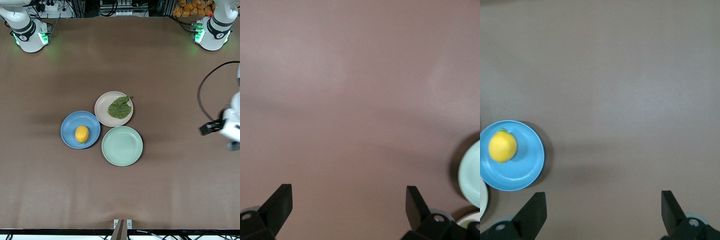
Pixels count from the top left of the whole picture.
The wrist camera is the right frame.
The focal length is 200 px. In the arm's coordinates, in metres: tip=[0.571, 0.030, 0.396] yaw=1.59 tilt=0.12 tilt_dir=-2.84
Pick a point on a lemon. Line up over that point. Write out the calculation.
Lemon: pixel (502, 146)
Where the gripper would land: (616, 143)
Error right in the picture ≈ -0.296 m
Error up in the picture ≈ 0.001 m
Picture right, in the arm's axes = (cos(yaw), sin(yaw)) = (cos(1.59), sin(1.59)) = (-0.019, 1.000)
Picture up, in the arm's axes = (-sin(yaw), cos(yaw)) = (-1.000, -0.019)
Move = error right × picture right + error up × picture up = -0.296 × (-0.019, 1.000) + 0.001 × (-1.000, -0.019) = (0.005, -0.296) m
New position = tip + move = (0.571, 0.030) + (0.005, -0.296) = (0.576, -0.266) m
Distance to move = √(0.005² + (-0.296)²) = 0.296 m
Lined up before the move (within 0.02 m)? 0.296 ≥ 0.02, so no
